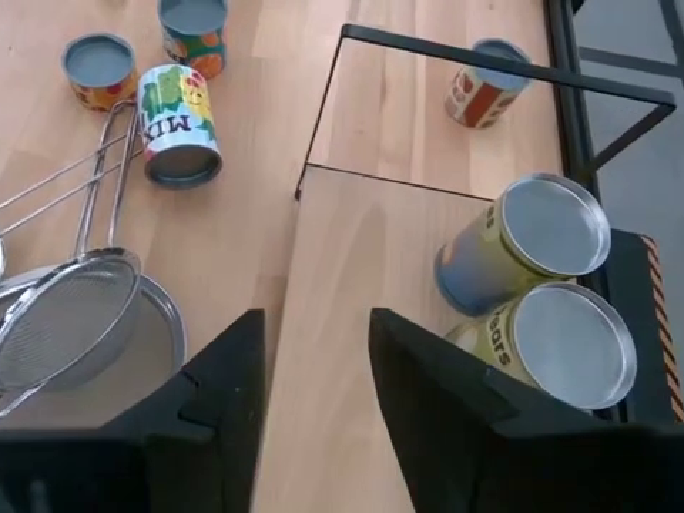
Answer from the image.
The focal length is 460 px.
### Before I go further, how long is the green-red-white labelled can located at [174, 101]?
Roughly 10.3 centimeters.

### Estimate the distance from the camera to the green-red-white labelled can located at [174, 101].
Roughly 37.2 centimeters.

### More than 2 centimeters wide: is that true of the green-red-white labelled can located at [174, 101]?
Yes.

